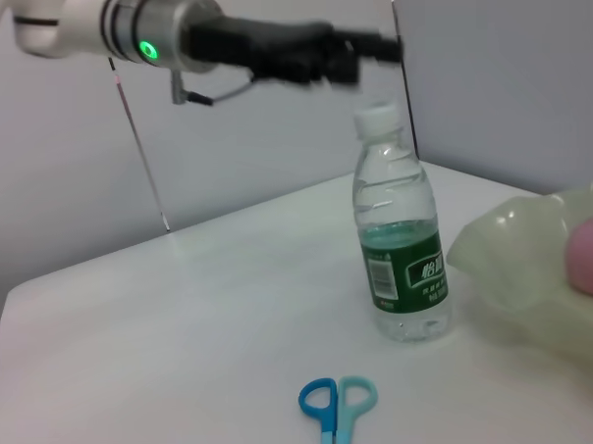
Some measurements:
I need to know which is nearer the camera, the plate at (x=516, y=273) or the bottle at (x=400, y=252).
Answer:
bottle
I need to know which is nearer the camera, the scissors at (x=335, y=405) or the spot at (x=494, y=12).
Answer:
scissors at (x=335, y=405)
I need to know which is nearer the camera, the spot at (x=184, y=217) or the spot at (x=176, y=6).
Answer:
spot at (x=176, y=6)
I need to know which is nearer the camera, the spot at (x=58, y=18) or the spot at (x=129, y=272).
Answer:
spot at (x=58, y=18)
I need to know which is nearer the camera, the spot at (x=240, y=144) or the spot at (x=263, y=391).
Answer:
spot at (x=263, y=391)
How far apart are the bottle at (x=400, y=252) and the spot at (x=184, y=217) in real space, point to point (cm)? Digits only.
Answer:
50.9
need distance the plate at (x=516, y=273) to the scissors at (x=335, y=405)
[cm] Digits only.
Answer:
19.5
